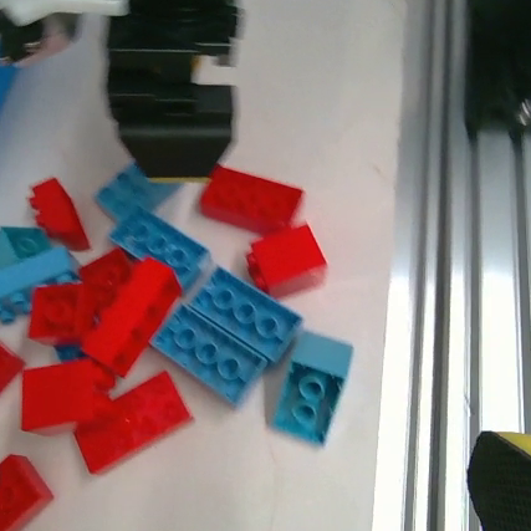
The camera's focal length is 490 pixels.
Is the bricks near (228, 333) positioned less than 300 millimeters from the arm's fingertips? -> yep
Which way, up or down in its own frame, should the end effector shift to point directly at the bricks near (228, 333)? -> down
